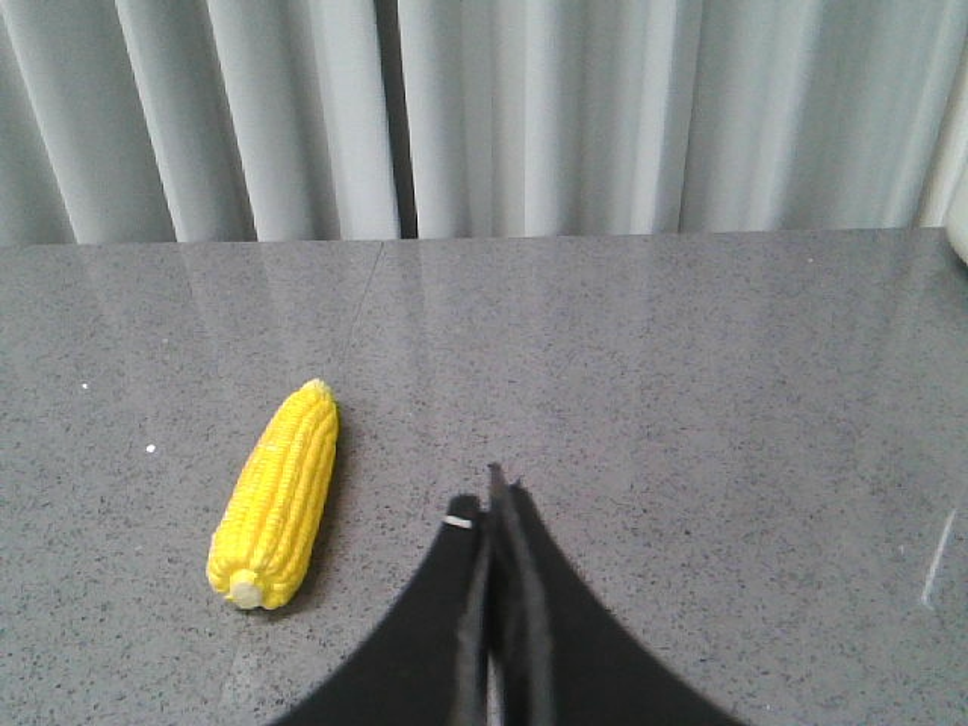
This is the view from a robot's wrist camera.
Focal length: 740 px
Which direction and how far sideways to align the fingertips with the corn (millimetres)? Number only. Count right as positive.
-112
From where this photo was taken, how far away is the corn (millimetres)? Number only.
373
